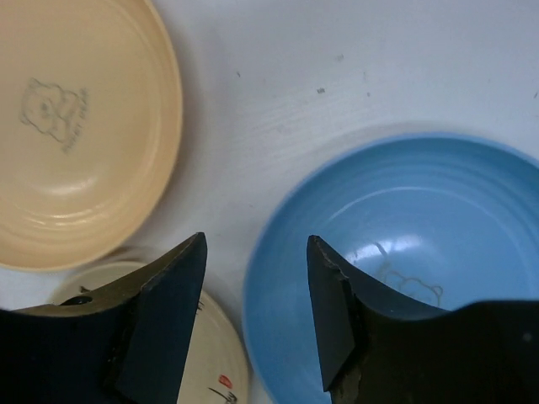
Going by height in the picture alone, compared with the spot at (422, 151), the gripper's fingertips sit lower.
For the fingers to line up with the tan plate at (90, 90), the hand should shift 108 mm to the left.
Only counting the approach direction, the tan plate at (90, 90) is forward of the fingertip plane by 106 mm.
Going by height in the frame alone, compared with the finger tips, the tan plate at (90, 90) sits higher.
